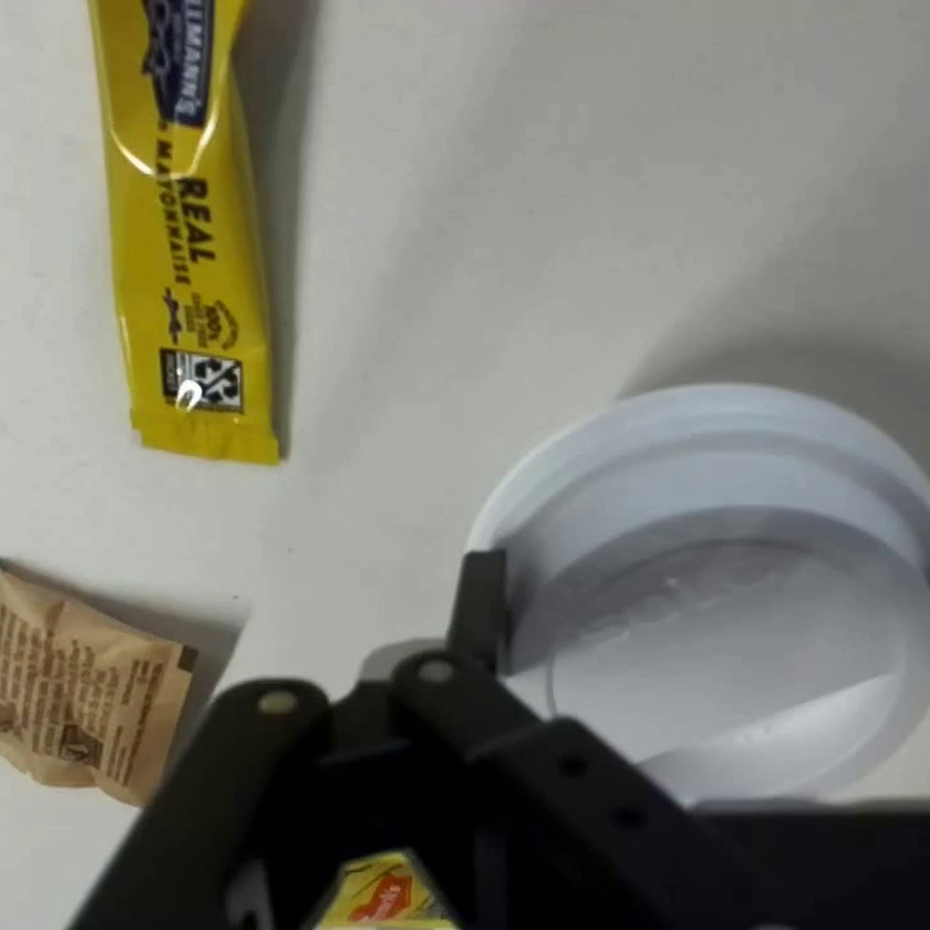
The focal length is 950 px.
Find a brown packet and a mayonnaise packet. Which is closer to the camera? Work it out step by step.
Brown packet: at (83, 686), depth ~ 21.4 cm
Mayonnaise packet: at (191, 246), depth ~ 15.8 cm
Comparison: 15.8 < 21.4
Closer to the camera: mayonnaise packet
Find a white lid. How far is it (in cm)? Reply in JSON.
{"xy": [753, 646], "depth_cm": 15.8}
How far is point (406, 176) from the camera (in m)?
0.163
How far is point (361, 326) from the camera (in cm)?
17.7
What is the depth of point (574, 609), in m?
0.151
